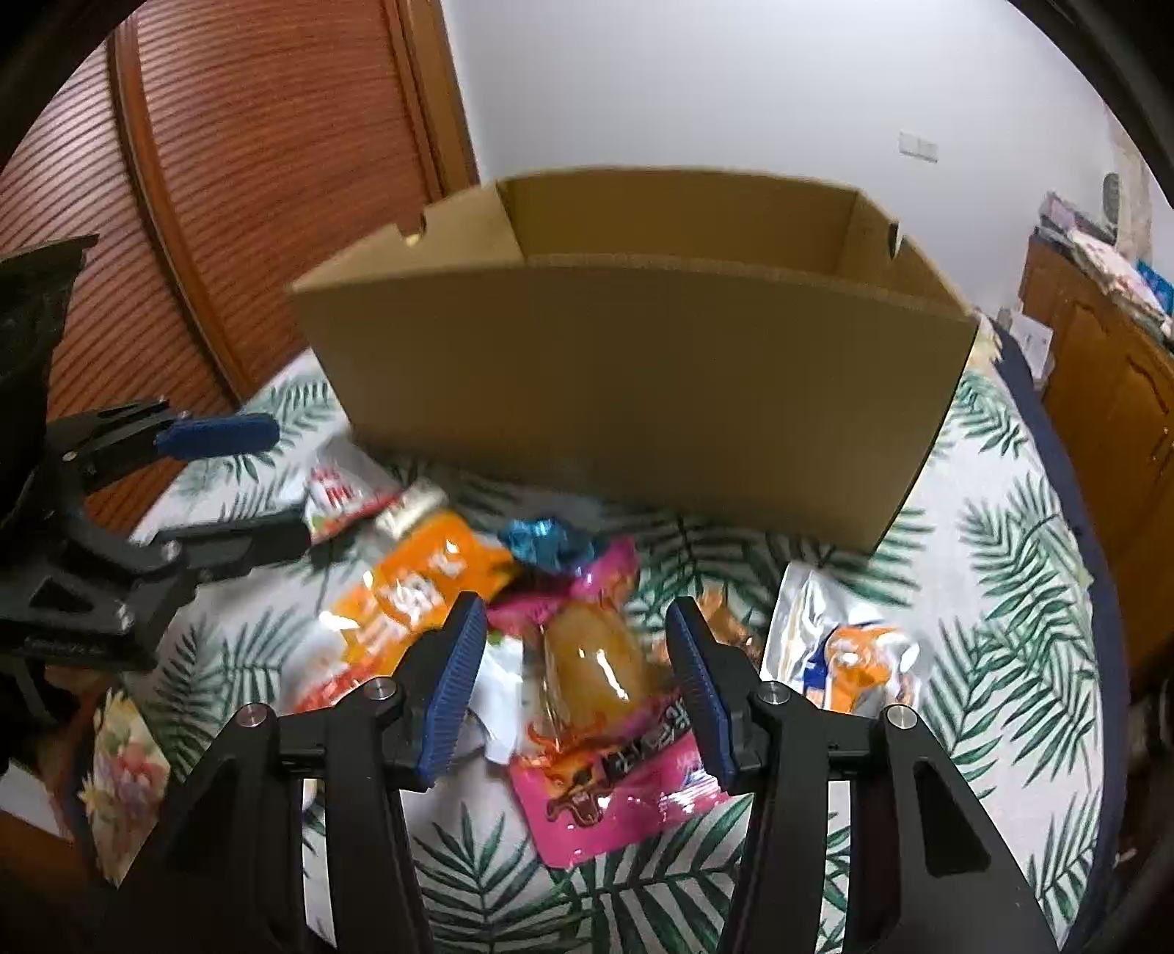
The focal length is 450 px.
Q: In a Cartesian frame with y pointing up over the image, would subtracting the y of the pink packet at (588,803) from the y of the blue foil wrapper give a positive or negative number?
A: Positive.
Q: Ranked by vertical place in the image, with rank 1 nearest the top edge, which of the pink packet at (588,803) or the blue foil wrapper has the lower-numbered rank?
A: The blue foil wrapper.
